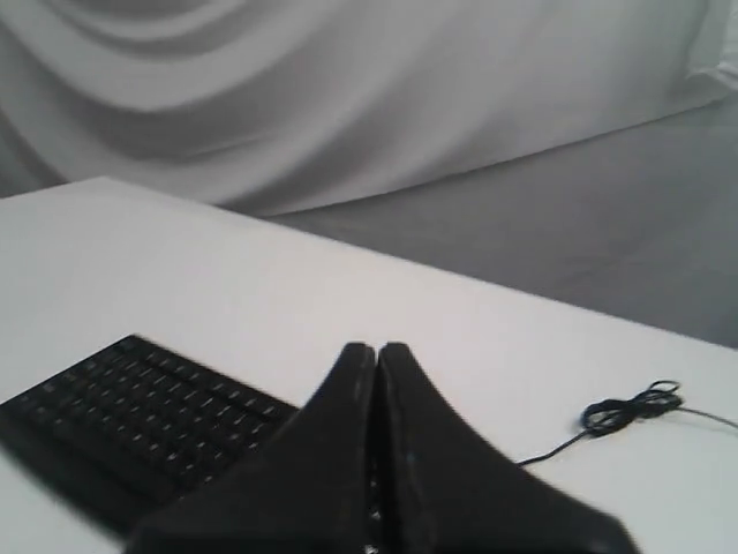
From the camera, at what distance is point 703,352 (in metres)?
0.60

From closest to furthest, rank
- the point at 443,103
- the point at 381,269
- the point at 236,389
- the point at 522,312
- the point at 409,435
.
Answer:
the point at 409,435
the point at 236,389
the point at 522,312
the point at 381,269
the point at 443,103

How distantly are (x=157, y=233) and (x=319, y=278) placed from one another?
28.4 cm

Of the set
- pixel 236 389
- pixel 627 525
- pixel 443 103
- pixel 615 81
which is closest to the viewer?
pixel 627 525

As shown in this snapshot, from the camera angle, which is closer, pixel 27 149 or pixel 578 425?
pixel 578 425

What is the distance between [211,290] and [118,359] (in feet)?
0.60

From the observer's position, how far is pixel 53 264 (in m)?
0.74

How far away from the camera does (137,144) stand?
51.86 inches

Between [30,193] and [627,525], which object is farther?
[30,193]

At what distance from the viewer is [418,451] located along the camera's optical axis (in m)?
0.07

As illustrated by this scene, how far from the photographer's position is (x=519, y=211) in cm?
115.0

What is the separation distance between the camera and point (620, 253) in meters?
1.09

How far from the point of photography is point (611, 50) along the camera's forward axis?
94.9 cm

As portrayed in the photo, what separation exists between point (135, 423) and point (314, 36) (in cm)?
85.4

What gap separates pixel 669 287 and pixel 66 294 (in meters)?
1.00

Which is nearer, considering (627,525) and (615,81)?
(627,525)

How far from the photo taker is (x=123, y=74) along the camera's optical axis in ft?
4.06

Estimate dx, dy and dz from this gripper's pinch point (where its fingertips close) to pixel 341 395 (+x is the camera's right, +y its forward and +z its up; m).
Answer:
(-0.006, -0.029, 0.011)

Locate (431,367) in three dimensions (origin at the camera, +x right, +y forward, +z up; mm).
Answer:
(63, 561, -112)

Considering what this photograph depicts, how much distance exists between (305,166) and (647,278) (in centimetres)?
72.1

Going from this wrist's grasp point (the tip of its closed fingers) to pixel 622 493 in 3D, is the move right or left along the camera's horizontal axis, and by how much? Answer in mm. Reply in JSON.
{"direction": "right", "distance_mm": 187}

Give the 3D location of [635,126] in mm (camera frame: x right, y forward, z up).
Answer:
(462, 987, 220)

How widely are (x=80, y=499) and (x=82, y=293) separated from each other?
336 mm

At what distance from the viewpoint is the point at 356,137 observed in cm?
118.0

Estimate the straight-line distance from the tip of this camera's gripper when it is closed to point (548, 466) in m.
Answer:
0.38

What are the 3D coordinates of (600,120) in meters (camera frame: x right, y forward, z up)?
(0.407, 1.004, 0.234)

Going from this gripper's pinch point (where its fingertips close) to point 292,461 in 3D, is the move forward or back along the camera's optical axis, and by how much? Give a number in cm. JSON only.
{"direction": "back", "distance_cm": 5.0}
